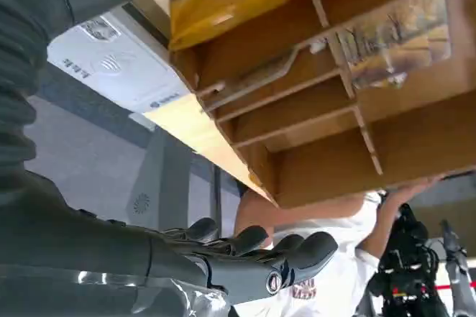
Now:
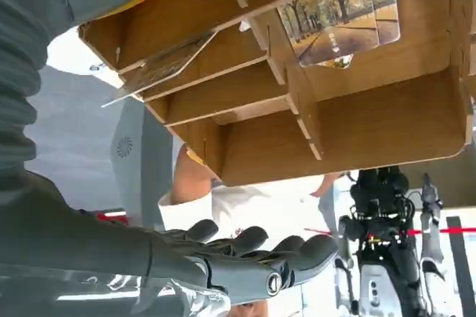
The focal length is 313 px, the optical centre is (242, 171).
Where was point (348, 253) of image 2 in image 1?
[372, 311]
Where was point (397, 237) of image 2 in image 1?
[423, 290]
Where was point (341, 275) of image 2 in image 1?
out of view
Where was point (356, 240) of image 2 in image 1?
[379, 296]
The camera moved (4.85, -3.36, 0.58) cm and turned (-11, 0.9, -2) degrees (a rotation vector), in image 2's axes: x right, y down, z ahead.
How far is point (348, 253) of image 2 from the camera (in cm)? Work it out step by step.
Match in image 1: (372, 311)
Lens distortion: small
Corrected for the turn = (372, 311) rotated by (11, -0.9, 2) degrees = (355, 247)
Parallax in x = 355 − 348 = 7 px, too small to triangulate
Depth ≈ 200.5 cm
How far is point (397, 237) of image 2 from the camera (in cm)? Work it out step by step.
Match in image 1: (423, 290)
Lens distortion: small
Corrected for the turn = (423, 290) rotated by (11, -0.9, 2) degrees = (404, 230)
Parallax in x = 404 − 397 = 7 px, too small to triangulate
Depth ≈ 174.7 cm
